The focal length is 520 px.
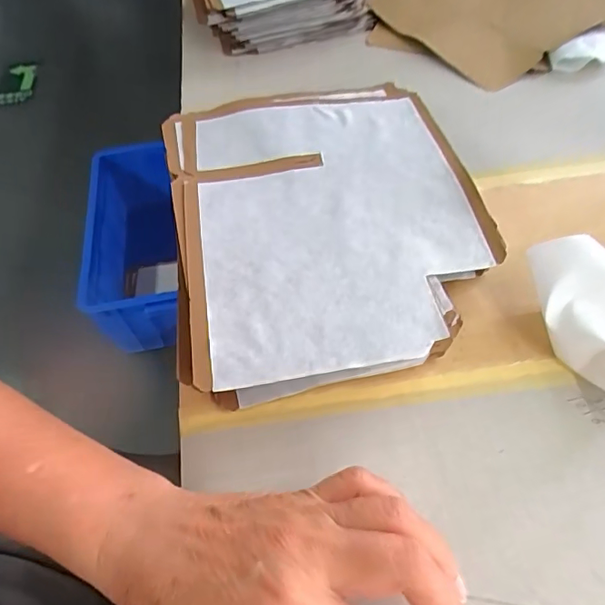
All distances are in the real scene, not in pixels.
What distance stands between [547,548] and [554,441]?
55 millimetres

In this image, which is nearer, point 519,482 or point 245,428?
point 519,482

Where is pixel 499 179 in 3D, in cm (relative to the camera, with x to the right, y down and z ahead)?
(15.0, -9.4, 39.6)

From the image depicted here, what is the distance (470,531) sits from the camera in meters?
0.250

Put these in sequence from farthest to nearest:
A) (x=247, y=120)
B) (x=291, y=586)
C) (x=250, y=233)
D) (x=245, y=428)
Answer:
(x=247, y=120), (x=250, y=233), (x=245, y=428), (x=291, y=586)

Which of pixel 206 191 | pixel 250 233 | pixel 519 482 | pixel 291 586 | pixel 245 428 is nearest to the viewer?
pixel 291 586

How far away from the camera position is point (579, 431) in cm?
27.9

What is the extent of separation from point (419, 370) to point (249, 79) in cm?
38.0

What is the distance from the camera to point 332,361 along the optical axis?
0.277 m

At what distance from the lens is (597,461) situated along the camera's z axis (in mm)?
267

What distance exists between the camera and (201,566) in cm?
20.5

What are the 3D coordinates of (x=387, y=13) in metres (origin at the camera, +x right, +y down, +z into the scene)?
(0.088, -0.299, 0.536)

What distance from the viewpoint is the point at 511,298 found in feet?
1.100

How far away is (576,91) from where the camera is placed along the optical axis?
0.457 meters

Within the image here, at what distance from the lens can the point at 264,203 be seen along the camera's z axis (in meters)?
0.347

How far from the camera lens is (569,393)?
29.3cm

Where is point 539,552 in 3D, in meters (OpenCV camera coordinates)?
(0.112, 0.118, 0.245)

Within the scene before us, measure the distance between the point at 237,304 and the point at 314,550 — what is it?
0.143 metres

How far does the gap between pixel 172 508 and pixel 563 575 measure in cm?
18.3

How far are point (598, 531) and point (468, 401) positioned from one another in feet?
0.280

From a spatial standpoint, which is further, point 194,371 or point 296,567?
point 194,371

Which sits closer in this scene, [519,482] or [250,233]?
[519,482]

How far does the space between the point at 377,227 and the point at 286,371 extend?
0.112 metres
